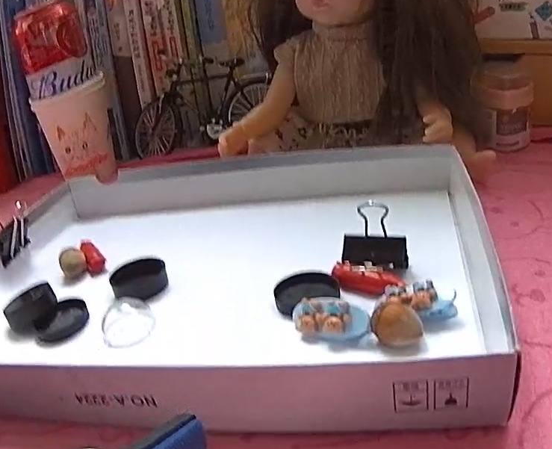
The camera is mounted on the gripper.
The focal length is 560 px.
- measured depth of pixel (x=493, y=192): 15 inches.
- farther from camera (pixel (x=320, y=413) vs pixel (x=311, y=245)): Pixel (x=311, y=245).
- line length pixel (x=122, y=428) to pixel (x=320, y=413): 3 inches.
